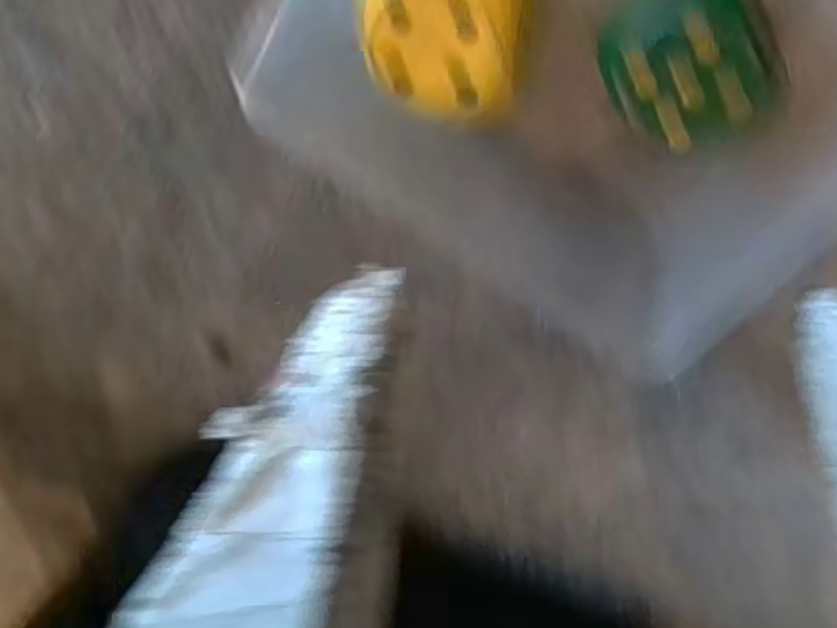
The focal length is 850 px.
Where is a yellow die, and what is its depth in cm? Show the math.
Position in the image: (446, 16)
Endpoints: (359, 16), (530, 16)
Apparent size = 530 - 359 = 171 px
True size: about 5.8 cm
Distance = focal length * true size / apparent size = 850 * 5.8 / 171 = 28.8 cm
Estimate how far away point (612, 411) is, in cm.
45.0
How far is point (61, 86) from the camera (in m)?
0.385
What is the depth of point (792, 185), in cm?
34.8
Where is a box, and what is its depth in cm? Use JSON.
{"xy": [545, 200], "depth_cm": 37.6}
